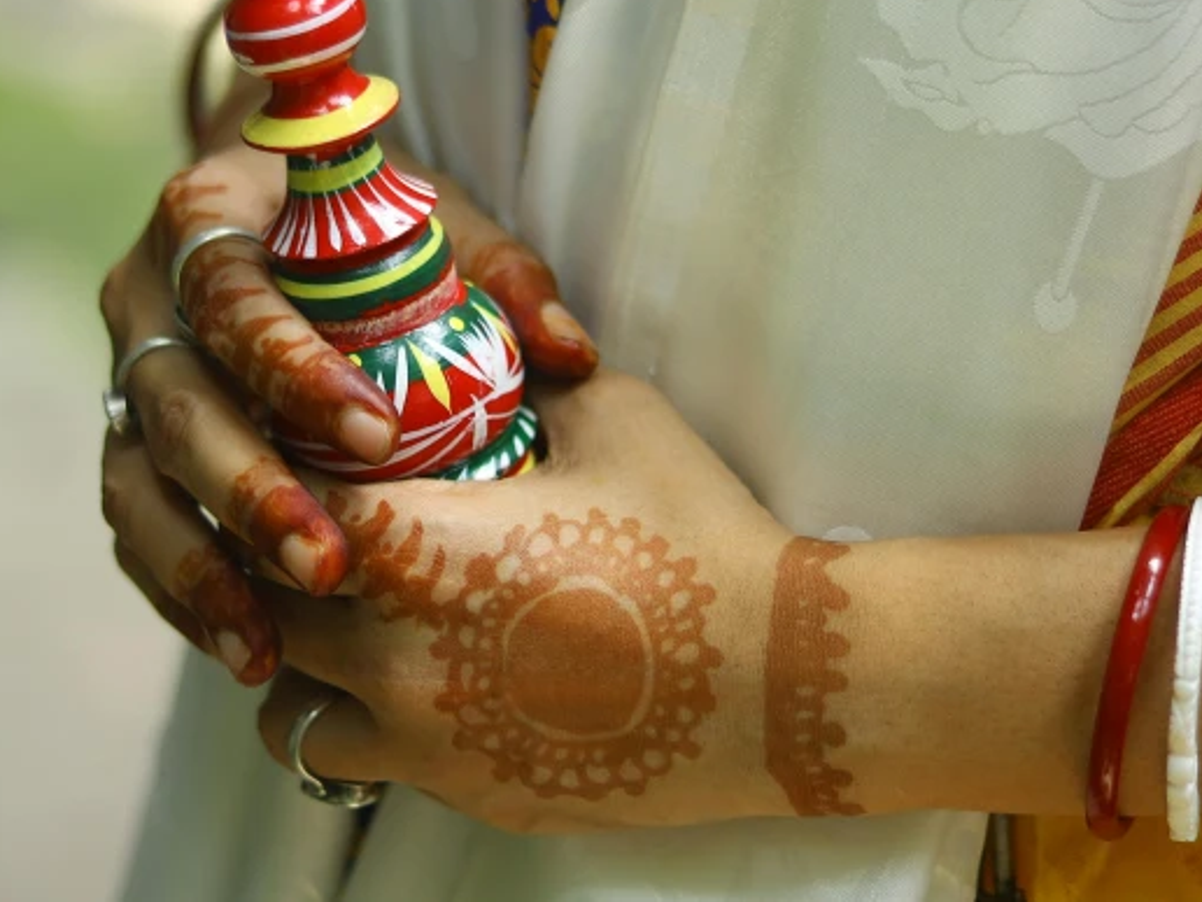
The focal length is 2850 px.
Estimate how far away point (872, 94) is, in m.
0.532
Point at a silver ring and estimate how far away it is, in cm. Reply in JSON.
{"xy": [317, 781], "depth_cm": 59.1}
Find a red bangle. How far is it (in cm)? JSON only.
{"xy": [1128, 672], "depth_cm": 51.2}
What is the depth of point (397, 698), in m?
0.554
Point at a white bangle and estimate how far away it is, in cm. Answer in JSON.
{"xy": [1191, 670], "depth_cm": 50.7}
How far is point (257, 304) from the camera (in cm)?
55.7
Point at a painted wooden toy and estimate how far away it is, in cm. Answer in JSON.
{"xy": [364, 220], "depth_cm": 53.5}
